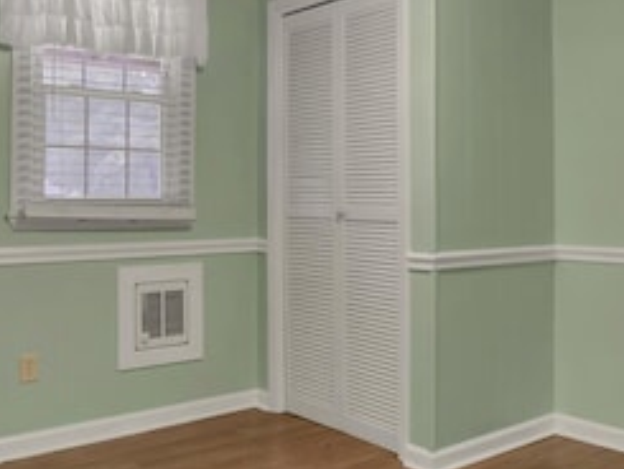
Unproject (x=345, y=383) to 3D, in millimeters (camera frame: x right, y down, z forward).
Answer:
(164, 676, 3700)

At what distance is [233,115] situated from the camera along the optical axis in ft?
13.3

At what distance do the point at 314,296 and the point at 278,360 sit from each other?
43 cm

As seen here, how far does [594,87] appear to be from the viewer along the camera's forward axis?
3376 mm

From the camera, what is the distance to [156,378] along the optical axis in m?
3.89

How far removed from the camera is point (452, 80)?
10.4 ft

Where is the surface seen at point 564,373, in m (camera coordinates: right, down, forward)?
(1.15, 0.63, 3.57)

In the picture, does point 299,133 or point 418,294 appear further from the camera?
point 299,133

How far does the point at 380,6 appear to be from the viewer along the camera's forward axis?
3382 mm

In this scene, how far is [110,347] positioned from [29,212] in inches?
28.3

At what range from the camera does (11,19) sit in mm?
3328

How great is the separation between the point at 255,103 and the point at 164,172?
24.8 inches

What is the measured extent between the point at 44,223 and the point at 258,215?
1065 millimetres

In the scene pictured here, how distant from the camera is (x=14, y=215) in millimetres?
3449

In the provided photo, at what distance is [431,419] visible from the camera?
3153 mm

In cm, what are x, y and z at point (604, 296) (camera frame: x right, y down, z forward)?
(128, 27, 339)

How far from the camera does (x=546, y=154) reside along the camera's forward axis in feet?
11.6

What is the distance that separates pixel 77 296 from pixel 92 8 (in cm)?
124

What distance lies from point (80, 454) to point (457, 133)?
2075 millimetres

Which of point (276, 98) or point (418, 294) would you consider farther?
point (276, 98)
